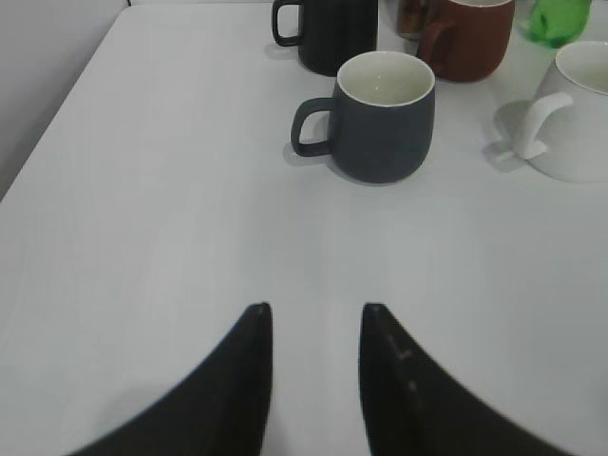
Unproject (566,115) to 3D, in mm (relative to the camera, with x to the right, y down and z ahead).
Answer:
(205, -75, 369)

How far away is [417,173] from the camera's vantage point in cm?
41.1

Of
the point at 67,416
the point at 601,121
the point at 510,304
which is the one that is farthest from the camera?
the point at 601,121

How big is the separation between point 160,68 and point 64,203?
0.213 metres

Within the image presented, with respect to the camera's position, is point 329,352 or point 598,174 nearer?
point 329,352

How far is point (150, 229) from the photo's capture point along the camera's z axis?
37.4cm

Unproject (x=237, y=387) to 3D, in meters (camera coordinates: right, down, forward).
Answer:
(-0.011, 0.030, 0.079)

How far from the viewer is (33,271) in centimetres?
34.9

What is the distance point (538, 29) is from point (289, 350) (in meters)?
0.488

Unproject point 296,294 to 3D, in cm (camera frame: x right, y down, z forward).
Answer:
(-0.5, 5.8, 33.1)

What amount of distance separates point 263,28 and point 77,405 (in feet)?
1.563

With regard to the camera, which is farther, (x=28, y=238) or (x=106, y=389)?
(x=28, y=238)

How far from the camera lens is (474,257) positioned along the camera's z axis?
0.349 metres

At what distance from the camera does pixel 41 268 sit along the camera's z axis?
1.150 ft

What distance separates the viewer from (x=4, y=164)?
1.593 feet

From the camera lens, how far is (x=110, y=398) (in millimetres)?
285

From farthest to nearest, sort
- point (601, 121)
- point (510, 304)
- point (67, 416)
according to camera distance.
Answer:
point (601, 121) > point (510, 304) > point (67, 416)

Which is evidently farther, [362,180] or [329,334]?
[362,180]

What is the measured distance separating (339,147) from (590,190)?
0.696ft

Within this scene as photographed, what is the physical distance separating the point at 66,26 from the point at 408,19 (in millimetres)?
396

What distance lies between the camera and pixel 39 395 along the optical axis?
0.941 ft

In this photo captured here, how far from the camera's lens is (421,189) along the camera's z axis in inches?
15.65

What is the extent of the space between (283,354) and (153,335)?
88mm
